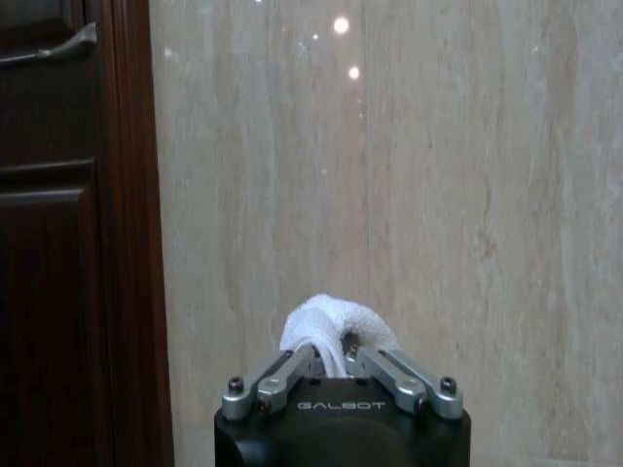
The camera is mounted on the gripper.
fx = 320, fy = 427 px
Tell me the distance between the camera and the towel near <327, 328>.
A) 18.3 centimeters
B) 9.2 centimeters
A
Depth reading at the point at <57, 109>?
A) 6.2 centimeters
B) 25.1 centimeters
C) 12.5 centimeters
D) 50.7 centimeters
D
the depth at the point at <323, 85>?
A) 58.4 centimeters
B) 104.3 centimeters
C) 32.7 centimeters
C
depth of the point at <251, 307>
A) 144.3 centimeters
B) 17.6 centimeters
C) 71.6 centimeters
D) 35.5 centimeters
D
What depth would a depth sensor at the camera report for the point at <262, 239>?
A) 34.8 centimeters
B) 24.7 centimeters
C) 49.1 centimeters
D) 17.5 centimeters
A
Please report the distance between the lens and the point at <240, 232>.
A) 9.7 centimeters
B) 35.3 centimeters
C) 18.5 centimeters
D) 5.1 centimeters
B
Is the point at <136, 85> less than 20 centimeters from the camera?
A) No
B) Yes
A
Give the 3D distance separating the point at <57, 109> and the towel near <327, 328>.
A) 240.5 centimeters
B) 56.5 centimeters
C) 116.6 centimeters
B
